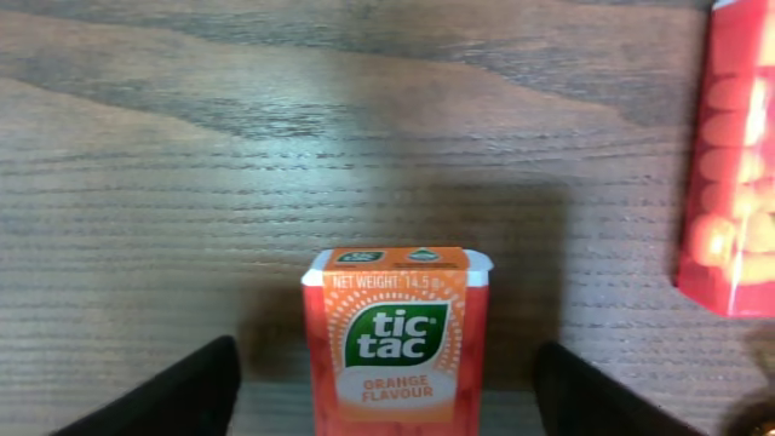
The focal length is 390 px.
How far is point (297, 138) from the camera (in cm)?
8.9
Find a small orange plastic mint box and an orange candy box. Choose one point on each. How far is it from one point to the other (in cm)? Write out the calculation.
Small orange plastic mint box: at (394, 298), depth ≈ 7.7 cm
Orange candy box: at (728, 254), depth ≈ 8.0 cm
Difference across the image ≈ 7.0 cm
Depth difference = 8.0 - 7.7 = 0.3 cm
Distance = √(difference across the image² + depth difference²) = √(7.0² + 0.3²) = 7.0 cm
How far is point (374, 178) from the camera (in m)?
0.09
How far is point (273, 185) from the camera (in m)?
0.09
